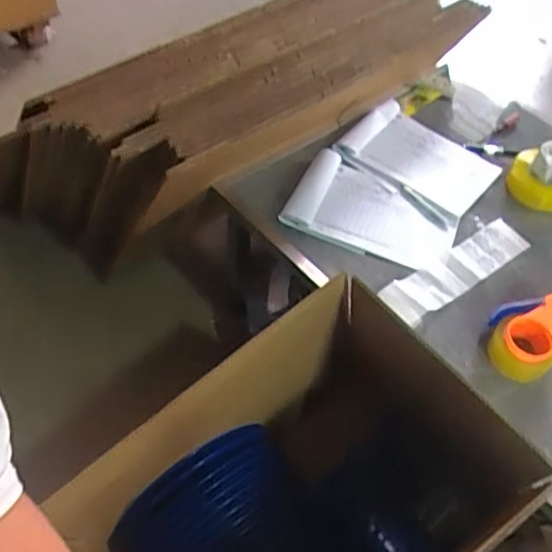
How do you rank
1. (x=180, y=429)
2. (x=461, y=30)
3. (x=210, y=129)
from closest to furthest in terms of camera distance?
(x=180, y=429) < (x=210, y=129) < (x=461, y=30)

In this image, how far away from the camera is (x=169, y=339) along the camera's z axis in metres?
1.510

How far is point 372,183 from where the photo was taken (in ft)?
3.989

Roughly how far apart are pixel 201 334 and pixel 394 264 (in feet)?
1.956

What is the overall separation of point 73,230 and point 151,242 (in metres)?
0.186

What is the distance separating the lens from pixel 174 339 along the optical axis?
4.950 ft

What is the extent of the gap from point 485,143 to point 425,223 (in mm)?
323

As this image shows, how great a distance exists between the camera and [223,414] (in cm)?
90.7

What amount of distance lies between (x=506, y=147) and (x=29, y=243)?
3.770ft

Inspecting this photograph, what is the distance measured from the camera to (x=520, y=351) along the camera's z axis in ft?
3.128

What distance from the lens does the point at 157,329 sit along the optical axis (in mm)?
1505

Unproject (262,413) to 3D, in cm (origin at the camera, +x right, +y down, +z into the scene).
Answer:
(-2.2, 23.2, 97.7)

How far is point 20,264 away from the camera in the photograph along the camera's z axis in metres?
1.454

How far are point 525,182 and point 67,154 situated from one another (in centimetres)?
93.5

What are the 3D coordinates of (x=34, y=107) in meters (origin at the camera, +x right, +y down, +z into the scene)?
(-0.464, -0.324, 1.113)

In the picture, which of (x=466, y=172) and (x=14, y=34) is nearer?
(x=466, y=172)

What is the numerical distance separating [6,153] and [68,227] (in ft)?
0.930

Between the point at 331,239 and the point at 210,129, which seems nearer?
the point at 210,129

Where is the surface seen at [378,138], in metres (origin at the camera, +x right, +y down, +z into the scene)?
(0.225, -0.304, 1.275)

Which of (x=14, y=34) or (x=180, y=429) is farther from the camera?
(x=14, y=34)

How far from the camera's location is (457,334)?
1062mm

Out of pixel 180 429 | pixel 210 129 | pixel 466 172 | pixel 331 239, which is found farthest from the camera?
pixel 466 172

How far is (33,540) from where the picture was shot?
11.54 inches
